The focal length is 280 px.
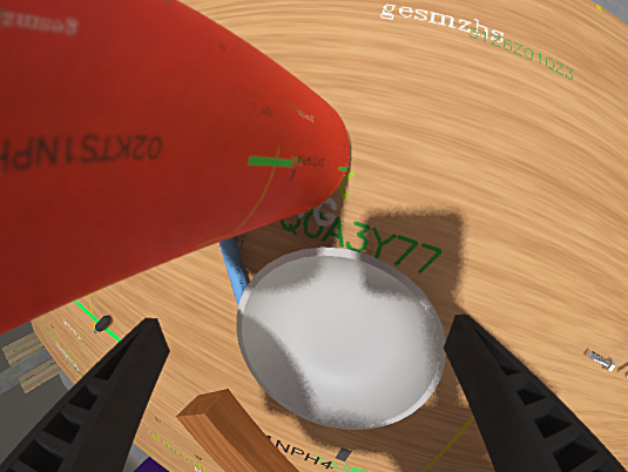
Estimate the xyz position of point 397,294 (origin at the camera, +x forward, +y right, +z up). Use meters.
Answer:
(0.108, 0.033, -0.023)

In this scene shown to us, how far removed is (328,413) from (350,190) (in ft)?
0.348

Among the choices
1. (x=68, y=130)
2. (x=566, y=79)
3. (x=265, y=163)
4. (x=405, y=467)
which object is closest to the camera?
(x=68, y=130)

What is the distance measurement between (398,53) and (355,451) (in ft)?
0.719

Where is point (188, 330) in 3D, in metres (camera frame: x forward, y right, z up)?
(0.167, -0.083, -0.062)

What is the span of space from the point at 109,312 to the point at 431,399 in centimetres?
26.1

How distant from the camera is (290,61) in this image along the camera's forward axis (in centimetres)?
11.2

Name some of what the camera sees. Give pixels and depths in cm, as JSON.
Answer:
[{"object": "bolt", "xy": [601, 359], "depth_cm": 8.1}, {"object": "plug", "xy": [102, 324], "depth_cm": 19.9}, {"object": "bowl", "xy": [340, 338], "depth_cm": 12.7}, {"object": "can", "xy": [96, 142], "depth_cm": 1.8}, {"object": "block", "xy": [241, 447], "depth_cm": 14.6}]

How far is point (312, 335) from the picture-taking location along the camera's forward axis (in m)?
0.131

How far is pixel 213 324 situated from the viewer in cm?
15.8

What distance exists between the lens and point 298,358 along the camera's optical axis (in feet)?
0.442

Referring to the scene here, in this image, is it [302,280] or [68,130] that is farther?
[302,280]

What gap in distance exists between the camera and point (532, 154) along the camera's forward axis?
0.288ft

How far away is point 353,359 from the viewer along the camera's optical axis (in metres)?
0.127

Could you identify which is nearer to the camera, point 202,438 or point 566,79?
point 566,79

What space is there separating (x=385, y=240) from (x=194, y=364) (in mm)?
156

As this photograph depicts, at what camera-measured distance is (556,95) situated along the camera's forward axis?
0.078 m

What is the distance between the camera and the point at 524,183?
3.60 inches
